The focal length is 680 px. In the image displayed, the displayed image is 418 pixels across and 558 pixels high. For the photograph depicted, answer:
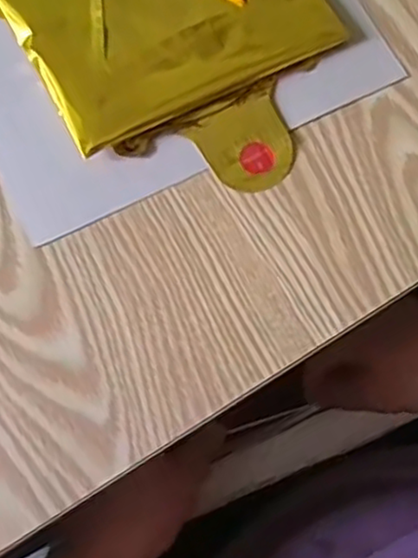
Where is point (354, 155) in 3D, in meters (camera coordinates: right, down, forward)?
(0.068, -0.057, 0.315)

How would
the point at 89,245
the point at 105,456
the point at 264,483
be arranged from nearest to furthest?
1. the point at 105,456
2. the point at 89,245
3. the point at 264,483

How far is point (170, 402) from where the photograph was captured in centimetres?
28.6

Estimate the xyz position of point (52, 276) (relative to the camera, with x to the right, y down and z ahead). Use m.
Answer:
(-0.069, -0.001, 0.306)

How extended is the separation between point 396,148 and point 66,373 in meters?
0.18

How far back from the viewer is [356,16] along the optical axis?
1.094ft

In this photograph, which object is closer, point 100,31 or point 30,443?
point 30,443

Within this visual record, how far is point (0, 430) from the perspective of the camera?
286 millimetres

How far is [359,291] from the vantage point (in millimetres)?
295

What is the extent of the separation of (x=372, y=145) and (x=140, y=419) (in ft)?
0.53

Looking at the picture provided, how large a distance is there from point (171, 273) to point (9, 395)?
0.09 meters

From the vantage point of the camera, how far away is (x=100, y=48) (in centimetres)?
32.3

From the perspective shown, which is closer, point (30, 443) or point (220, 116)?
point (30, 443)

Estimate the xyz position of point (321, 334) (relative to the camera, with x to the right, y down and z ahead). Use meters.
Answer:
(0.049, 0.024, 0.291)

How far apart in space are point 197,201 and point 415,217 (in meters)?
0.10

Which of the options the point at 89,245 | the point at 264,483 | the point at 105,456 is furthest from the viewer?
the point at 264,483

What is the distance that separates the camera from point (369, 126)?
12.56 inches

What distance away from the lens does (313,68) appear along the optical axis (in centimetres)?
32.6

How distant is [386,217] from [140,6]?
152mm

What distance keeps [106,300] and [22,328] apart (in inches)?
1.47

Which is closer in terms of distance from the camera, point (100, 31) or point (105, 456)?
point (105, 456)

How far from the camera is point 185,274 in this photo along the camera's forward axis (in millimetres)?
302

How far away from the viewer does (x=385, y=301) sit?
0.29 m
